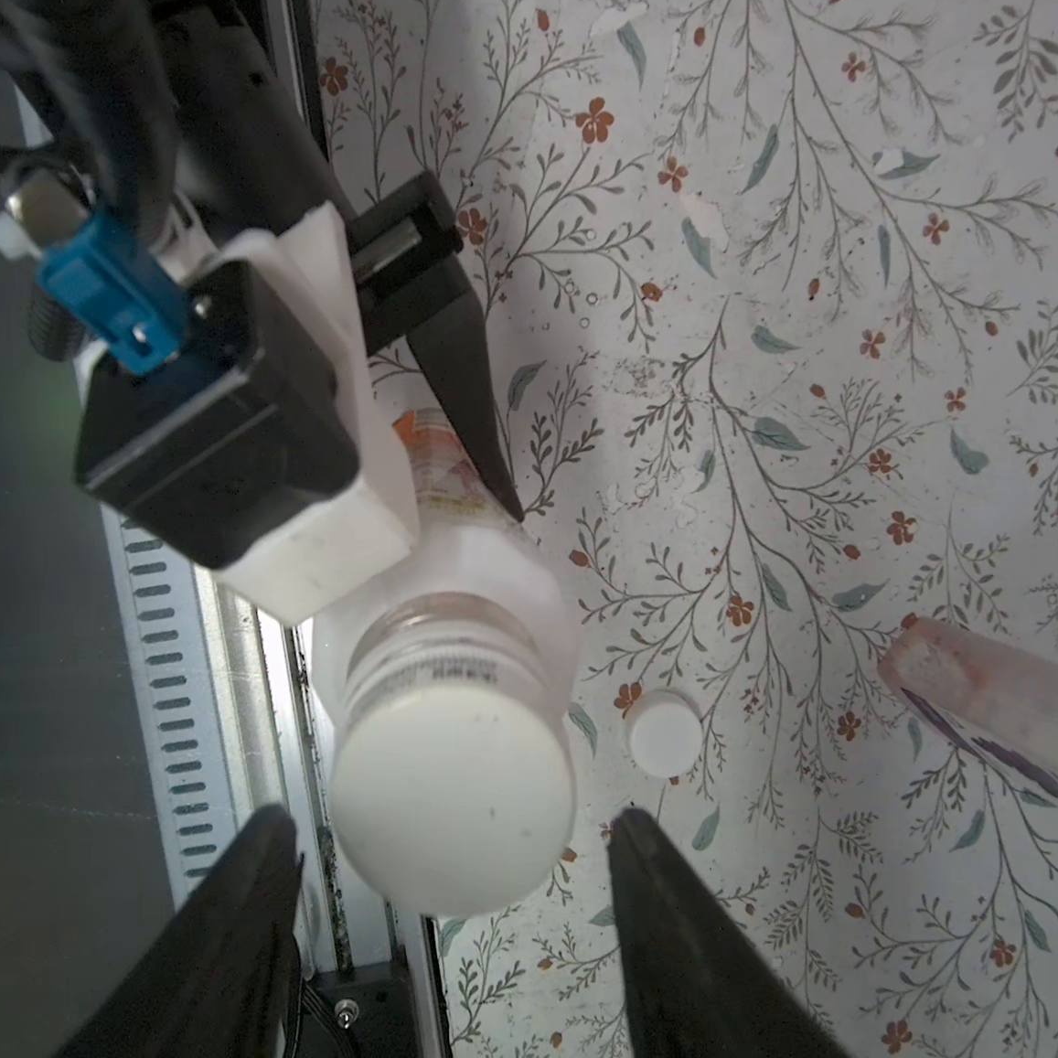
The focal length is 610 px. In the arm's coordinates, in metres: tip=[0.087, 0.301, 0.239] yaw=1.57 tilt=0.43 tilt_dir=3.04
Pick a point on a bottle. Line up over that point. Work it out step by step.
Bottle: at (1010, 712)
Spot straight below the gripper: (455, 840)
Error right in the image ≈ 0.244 m
Error up in the image ≈ -0.039 m (measured parallel to the ground, though from here the point appears above the landing spot)
Image right, in the arm's axes = (cos(yaw), sin(yaw)) = (cos(1.57), sin(1.57)) = (0.001, 1.000)
Image up, in the arm's axes = (-sin(yaw), cos(yaw)) = (-1.000, 0.001)
Move = error right × image right + error up × image up = 0.244 × (0.001, 1.000) + (-0.039) × (-1.000, 0.001) = (0.039, 0.244) m
Target = tip + move = (0.087, 0.301) + (0.039, 0.244) = (0.126, 0.545) m
Distance to move = √(0.039² + 0.244²) = 0.247 m
Lined up to begin with (within 0.02 m)? 0.247 ≥ 0.02, so no
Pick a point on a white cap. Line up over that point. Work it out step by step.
White cap: at (663, 721)
Spot straight below the gripper: (455, 840)
Error right in the image ≈ 0.121 m
Error up in the image ≈ -0.067 m (measured parallel to the ground, though from here the point appears above the landing spot)
Image right, in the arm's axes = (cos(yaw), sin(yaw)) = (cos(1.57), sin(1.57)) = (0.001, 1.000)
Image up, in the arm's axes = (-sin(yaw), cos(yaw)) = (-1.000, 0.001)
Move = error right × image right + error up × image up = 0.121 × (0.001, 1.000) + (-0.067) × (-1.000, 0.001) = (0.067, 0.121) m
Target = tip + move = (0.087, 0.301) + (0.067, 0.121) = (0.154, 0.422) m
Distance to move = √(0.067² + 0.121²) = 0.138 m
Lined up to begin with (within 0.02 m)? 0.138 ≥ 0.02, so no
